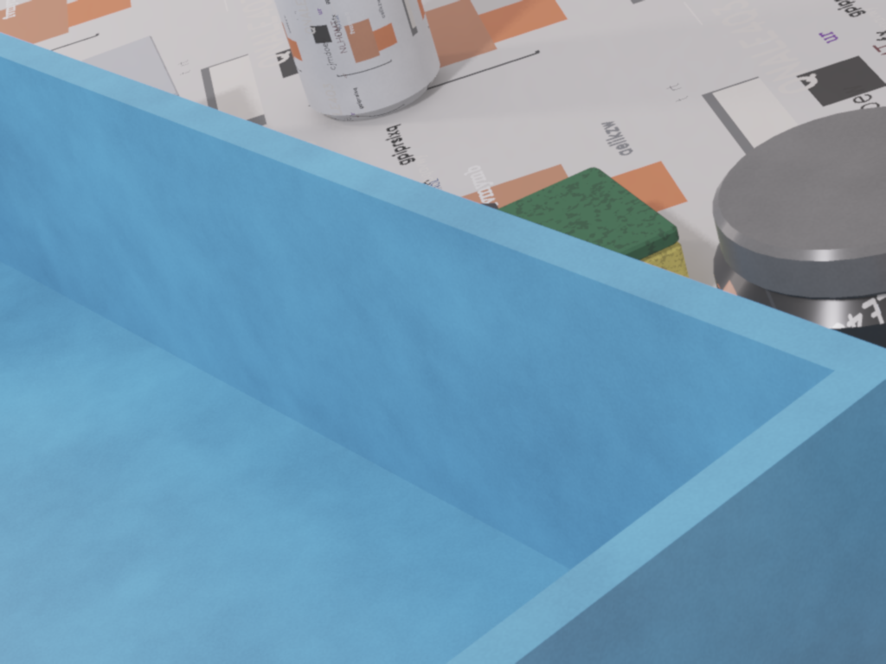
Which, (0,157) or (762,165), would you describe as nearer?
(762,165)

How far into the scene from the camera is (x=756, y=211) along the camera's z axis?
55.2 centimetres

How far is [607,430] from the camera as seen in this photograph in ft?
1.83

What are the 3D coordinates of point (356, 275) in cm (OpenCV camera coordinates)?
(-2.6, -1.7, 63.2)

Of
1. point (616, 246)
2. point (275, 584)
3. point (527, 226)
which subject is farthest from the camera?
point (616, 246)

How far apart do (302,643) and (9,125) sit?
0.910 feet

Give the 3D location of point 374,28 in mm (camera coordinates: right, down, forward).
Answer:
(-30, -130, 907)

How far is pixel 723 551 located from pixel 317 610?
0.22m

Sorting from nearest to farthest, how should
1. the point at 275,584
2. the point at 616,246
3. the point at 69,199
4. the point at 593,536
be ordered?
the point at 593,536 < the point at 275,584 < the point at 616,246 < the point at 69,199

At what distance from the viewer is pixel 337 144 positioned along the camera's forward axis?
36.20 inches

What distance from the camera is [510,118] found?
0.90 meters

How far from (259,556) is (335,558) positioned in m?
0.03

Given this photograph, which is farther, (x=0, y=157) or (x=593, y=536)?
(x=0, y=157)

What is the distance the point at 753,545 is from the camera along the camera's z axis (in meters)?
0.44

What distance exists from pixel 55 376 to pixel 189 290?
0.287 feet

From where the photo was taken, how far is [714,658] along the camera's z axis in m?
0.45

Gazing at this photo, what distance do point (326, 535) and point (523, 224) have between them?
15.6 centimetres

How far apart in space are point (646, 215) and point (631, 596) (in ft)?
1.05

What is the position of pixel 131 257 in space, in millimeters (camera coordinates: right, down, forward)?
(-115, -28, 775)

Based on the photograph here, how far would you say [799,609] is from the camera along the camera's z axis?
1.507 feet

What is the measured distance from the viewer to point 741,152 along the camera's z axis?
2.675ft

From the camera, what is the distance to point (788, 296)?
0.54 meters
